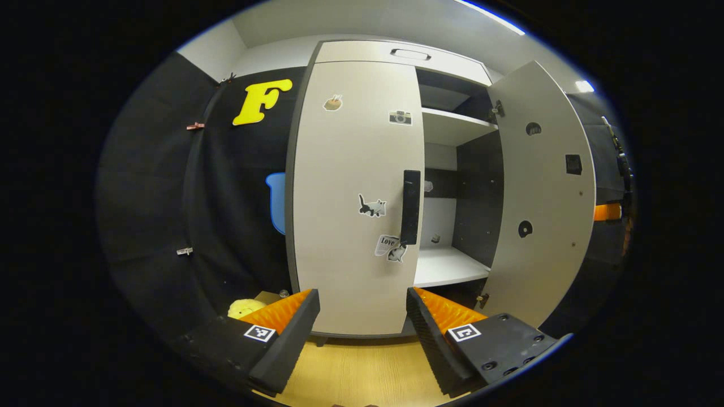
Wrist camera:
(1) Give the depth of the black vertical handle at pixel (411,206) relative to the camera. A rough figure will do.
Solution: It's roughly 30 centimetres from the lens.
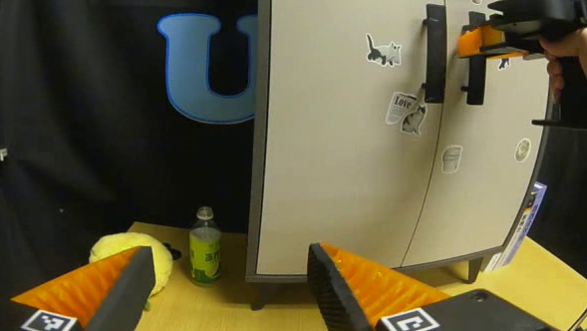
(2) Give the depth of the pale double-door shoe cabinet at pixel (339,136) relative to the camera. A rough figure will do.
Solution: It's roughly 43 centimetres from the lens.
